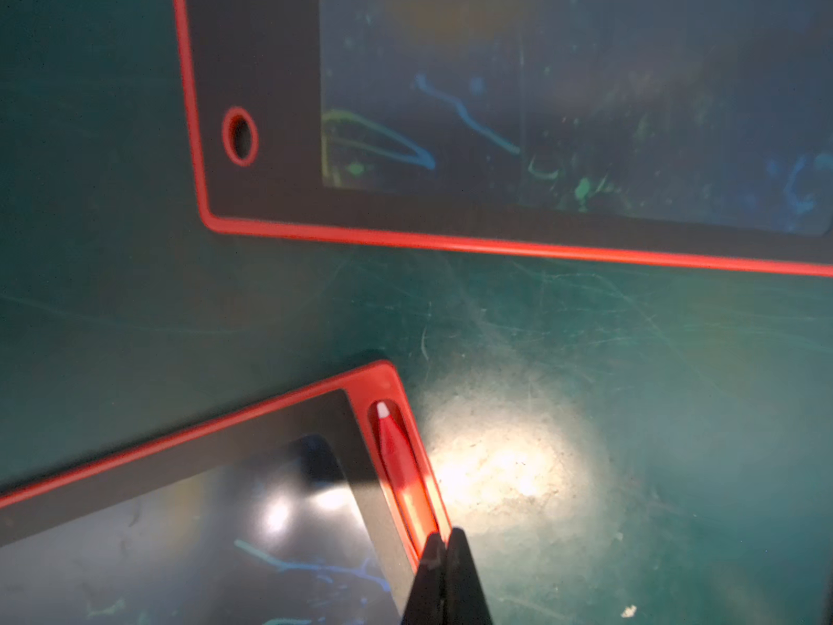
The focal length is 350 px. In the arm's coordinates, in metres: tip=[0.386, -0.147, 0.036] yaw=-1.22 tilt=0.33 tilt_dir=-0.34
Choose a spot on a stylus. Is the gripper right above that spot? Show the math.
Stylus: at (398, 459)
Going straight down, the gripper lands at: (432, 488)
Offset right in the picture: about -0.011 m
Offset up in the picture: about 0.011 m
Picture right, in the arm's axes = (cos(yaw), sin(yaw)) = (cos(-1.22), sin(-1.22)) = (0.344, -0.939)
Picture up, in the arm's axes = (-sin(yaw), cos(yaw)) = (0.939, 0.344)
Move = offset right * picture right + offset up * picture up = -0.011 * (0.344, -0.939) + 0.011 * (0.939, 0.344) = (0.007, 0.014) m
New position = tip + move = (0.386, -0.147) + (0.007, 0.014) = (0.393, -0.133) m
Distance to move = sqrt(0.007^2 + 0.014^2) = 0.016 m
Lined up (within 0.02 m)? 0.016 < 0.02, so yes
